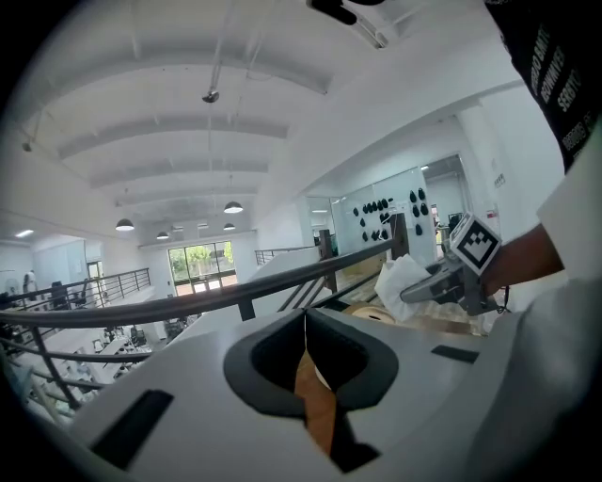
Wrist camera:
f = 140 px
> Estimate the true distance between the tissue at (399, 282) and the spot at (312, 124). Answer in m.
2.89 metres
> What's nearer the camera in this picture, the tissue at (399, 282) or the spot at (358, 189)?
the tissue at (399, 282)
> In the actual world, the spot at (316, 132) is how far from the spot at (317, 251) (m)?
2.11 metres
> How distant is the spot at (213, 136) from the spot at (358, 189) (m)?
3.70 metres
